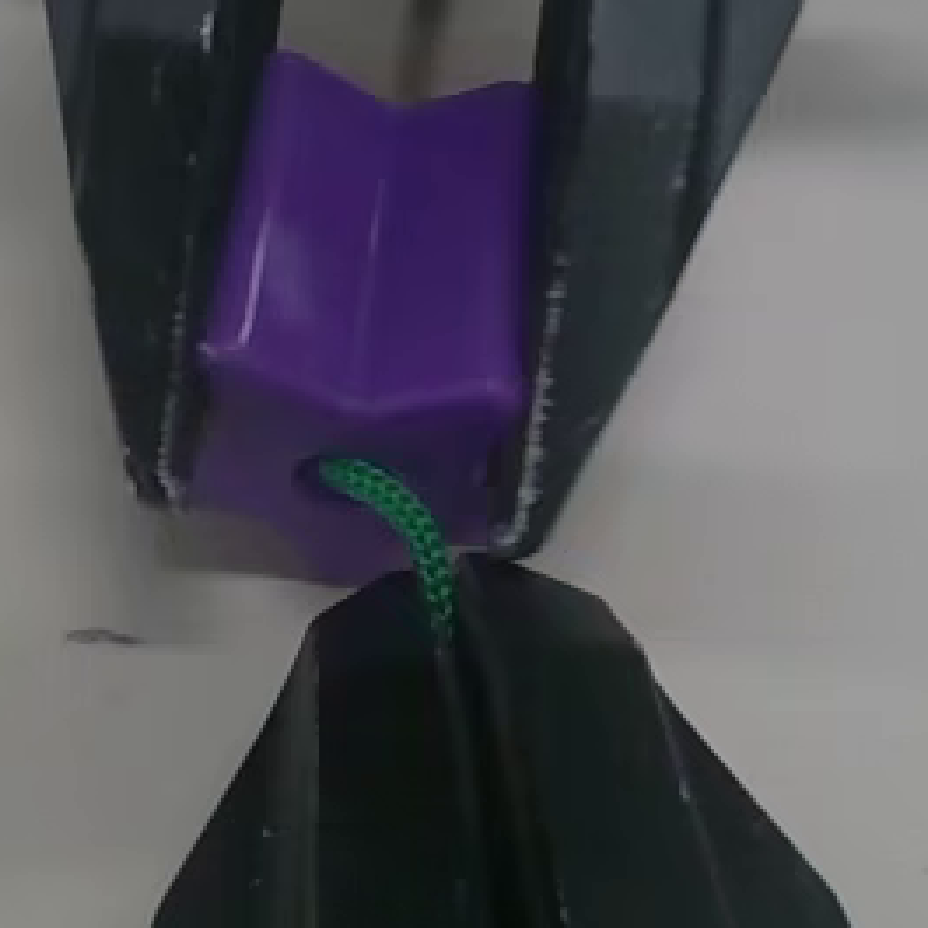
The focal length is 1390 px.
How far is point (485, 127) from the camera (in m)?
0.099
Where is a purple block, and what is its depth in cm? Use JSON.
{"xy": [362, 337], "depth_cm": 9.4}
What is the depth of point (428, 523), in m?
0.097
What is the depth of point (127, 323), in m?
0.092
